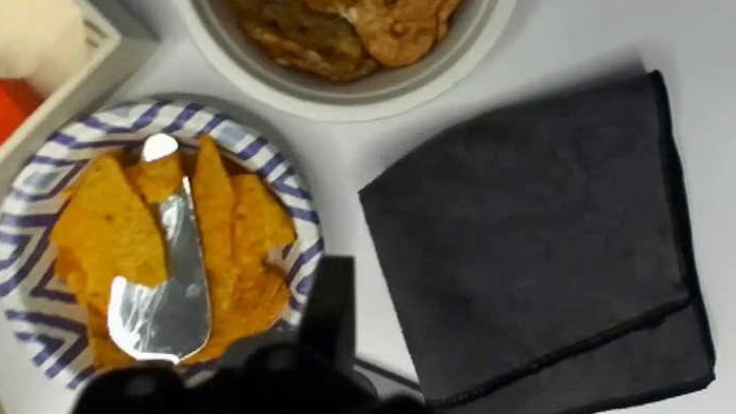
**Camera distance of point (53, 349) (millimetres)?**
373 millimetres.

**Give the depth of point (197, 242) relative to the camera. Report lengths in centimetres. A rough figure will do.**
37 centimetres.

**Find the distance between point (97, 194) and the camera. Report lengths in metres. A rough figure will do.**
0.36 metres.

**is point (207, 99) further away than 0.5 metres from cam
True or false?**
False.

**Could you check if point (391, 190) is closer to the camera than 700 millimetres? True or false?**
True.

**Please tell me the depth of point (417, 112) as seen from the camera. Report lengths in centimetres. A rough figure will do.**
39 centimetres.

